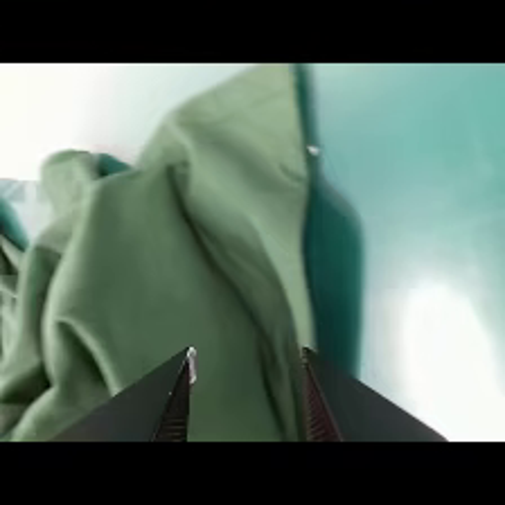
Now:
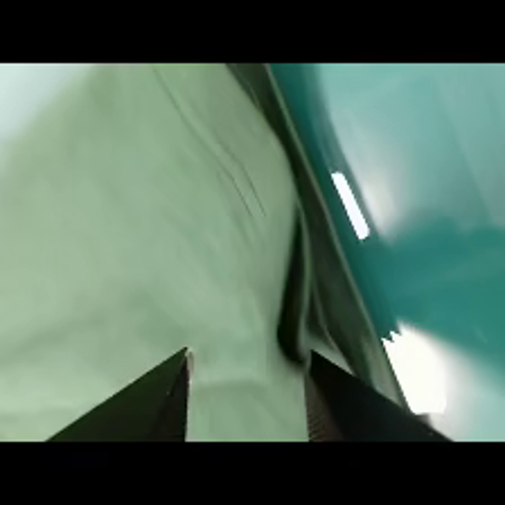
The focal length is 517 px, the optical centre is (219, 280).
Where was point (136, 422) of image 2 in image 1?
on the gripper
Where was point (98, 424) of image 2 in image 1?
on the gripper
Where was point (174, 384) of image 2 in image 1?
on the gripper
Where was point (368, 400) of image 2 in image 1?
on the gripper
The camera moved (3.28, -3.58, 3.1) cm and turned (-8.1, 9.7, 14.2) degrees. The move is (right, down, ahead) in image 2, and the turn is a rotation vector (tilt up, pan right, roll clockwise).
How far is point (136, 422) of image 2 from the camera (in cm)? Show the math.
Match in image 1: it moves with the camera, so can't triangulate
Depth ~ 11.4 cm
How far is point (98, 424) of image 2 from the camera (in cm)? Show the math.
Match in image 1: it moves with the camera, so can't triangulate
Depth ~ 11.2 cm
